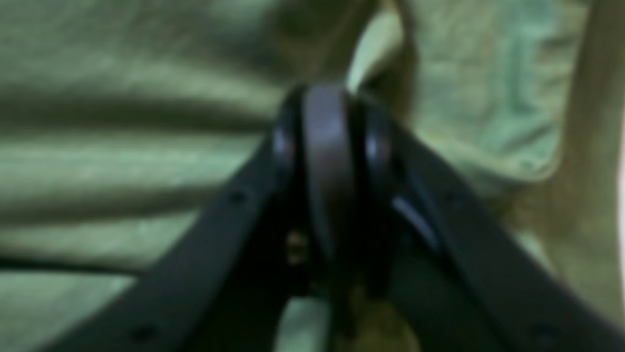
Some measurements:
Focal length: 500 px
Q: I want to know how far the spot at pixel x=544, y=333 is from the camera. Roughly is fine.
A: About 2 inches.
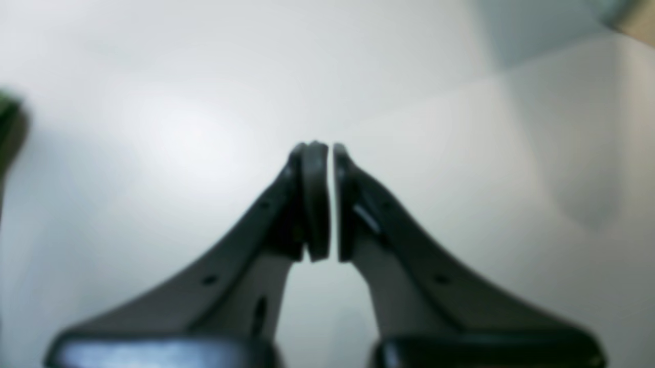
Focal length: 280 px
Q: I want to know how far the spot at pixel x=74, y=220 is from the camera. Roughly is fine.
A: About 8 inches.
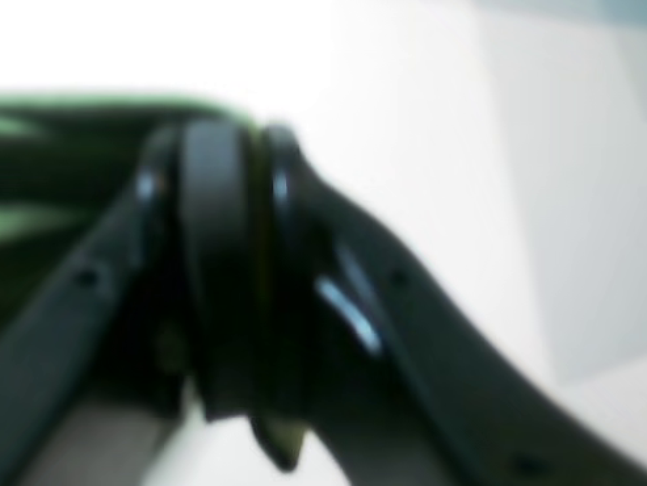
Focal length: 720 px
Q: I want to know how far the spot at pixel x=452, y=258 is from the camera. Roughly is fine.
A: About 16 inches.
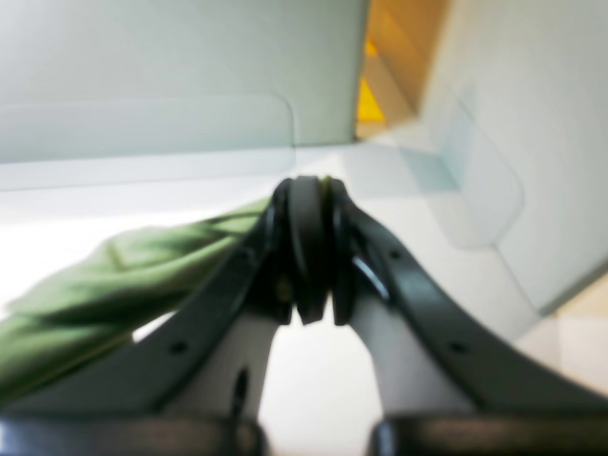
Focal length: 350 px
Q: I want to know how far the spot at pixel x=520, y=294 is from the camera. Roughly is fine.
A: About 16 inches.
